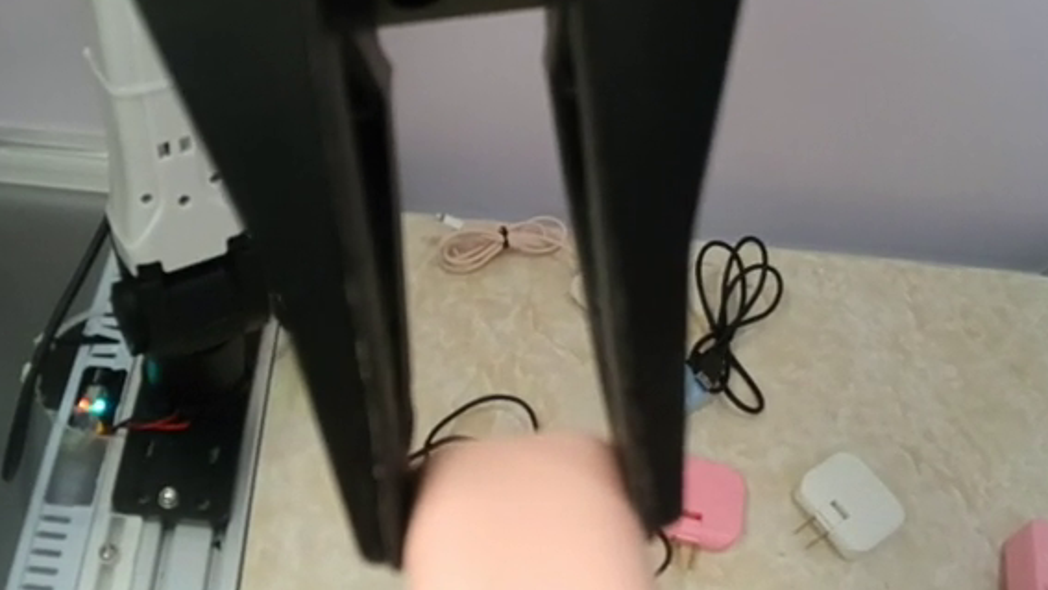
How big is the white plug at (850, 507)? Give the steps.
Real size ≈ 6.4 cm
Edge pixels: (813, 470), (882, 539)
Apparent size = sqrt((882 - 813)^2 + (539 - 470)^2) = 98 px
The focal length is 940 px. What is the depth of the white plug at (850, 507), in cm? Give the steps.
Depth = focal length * real size / apparent size = 940 * 6.4 / 98 = 61.4 cm
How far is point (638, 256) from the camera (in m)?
0.092
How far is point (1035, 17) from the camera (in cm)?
65.7
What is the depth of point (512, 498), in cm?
9.5
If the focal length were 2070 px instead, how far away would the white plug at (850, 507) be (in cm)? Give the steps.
Depth = focal length * real size / apparent size = 2070 * 6.4 / 98 = 135.2 cm
